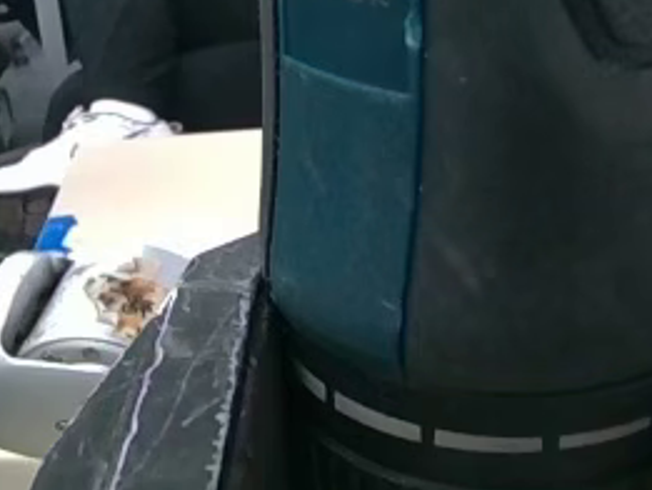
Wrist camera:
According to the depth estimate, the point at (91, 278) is 12.0 in from the camera.
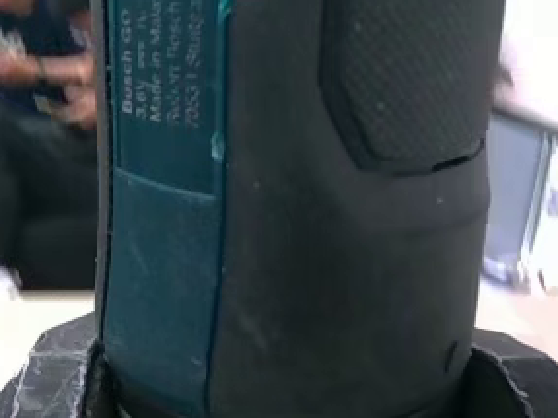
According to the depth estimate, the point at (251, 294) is 2.5 in from the camera.
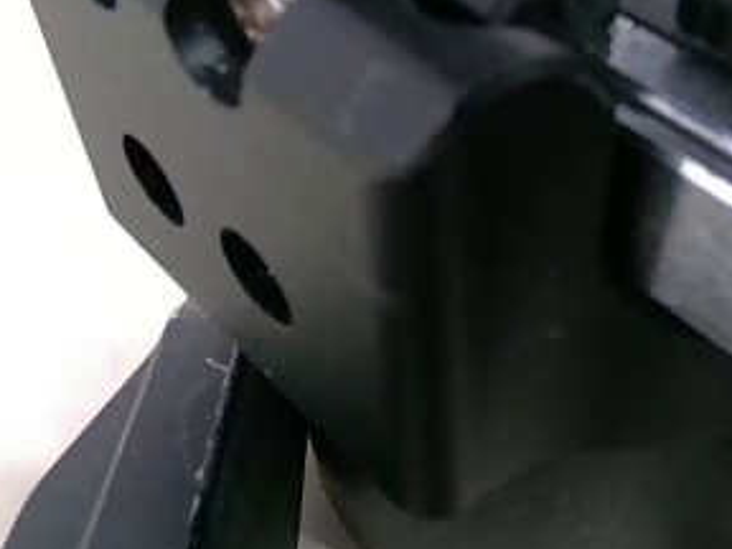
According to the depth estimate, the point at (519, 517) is 2.9 in from the camera.
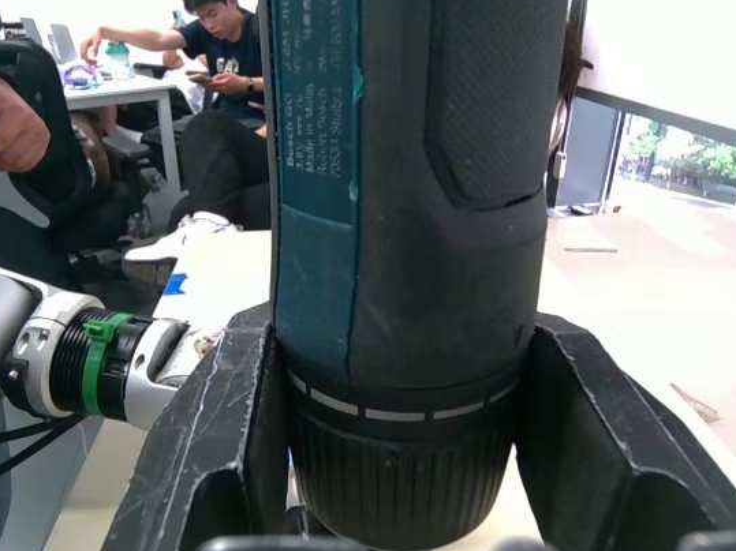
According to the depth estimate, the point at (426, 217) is 2.4 in from the camera.
